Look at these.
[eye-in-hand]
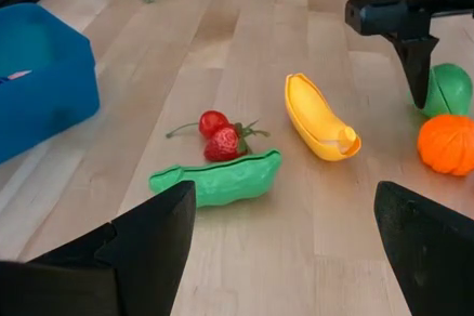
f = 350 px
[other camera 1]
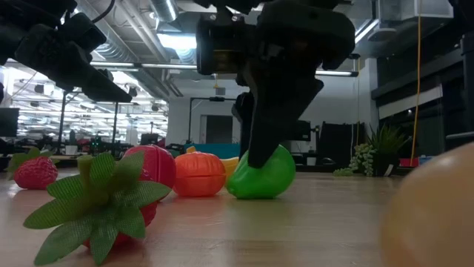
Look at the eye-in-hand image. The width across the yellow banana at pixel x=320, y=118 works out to 1.3 inches.
